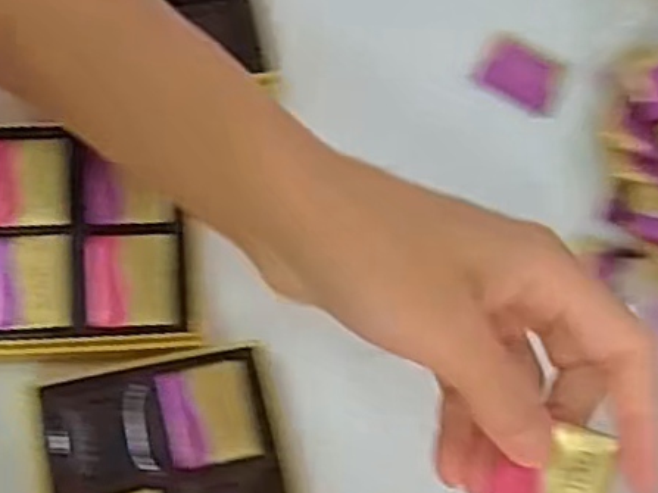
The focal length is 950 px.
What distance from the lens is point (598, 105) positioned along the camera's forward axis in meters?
0.47

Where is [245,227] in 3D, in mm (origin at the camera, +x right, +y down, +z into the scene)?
(-26, -6, 298)

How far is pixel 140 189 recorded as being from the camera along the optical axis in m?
0.40

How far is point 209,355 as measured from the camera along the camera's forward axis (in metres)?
0.38

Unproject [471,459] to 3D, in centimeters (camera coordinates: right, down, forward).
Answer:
(4.4, 6.7, 29.7)

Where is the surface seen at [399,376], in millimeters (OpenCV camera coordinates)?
(31, 57, 418)

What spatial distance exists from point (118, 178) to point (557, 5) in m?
0.24

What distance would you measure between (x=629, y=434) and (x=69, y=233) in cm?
22.9

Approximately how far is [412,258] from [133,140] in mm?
105

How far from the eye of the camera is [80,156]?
398 millimetres

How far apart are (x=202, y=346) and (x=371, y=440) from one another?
0.286 feet

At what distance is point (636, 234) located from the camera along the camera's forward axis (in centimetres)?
44.2

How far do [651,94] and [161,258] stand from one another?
246 mm

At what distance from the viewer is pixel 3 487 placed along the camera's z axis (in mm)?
369

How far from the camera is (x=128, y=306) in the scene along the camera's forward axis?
0.38 metres

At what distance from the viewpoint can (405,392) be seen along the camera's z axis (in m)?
0.42

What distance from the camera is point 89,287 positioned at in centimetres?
38.3
